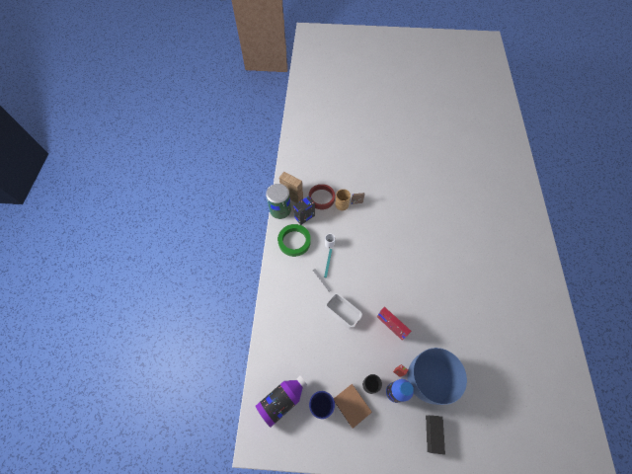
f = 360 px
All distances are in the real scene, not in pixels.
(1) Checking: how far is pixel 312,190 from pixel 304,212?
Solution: 5.0 in
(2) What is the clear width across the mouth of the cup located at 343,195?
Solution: 1.7 in
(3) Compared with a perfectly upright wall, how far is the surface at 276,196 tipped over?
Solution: 88 deg
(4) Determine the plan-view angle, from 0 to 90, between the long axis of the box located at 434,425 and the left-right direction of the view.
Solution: 85 deg
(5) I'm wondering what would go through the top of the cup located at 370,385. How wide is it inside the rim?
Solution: 1.7 in
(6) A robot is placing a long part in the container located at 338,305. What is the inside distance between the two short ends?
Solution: 3.8 in
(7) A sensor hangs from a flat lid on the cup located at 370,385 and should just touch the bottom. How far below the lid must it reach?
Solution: 1.8 in
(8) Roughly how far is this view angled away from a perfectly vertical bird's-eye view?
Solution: 27 deg
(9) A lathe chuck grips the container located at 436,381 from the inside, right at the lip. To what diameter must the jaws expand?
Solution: 5.2 in
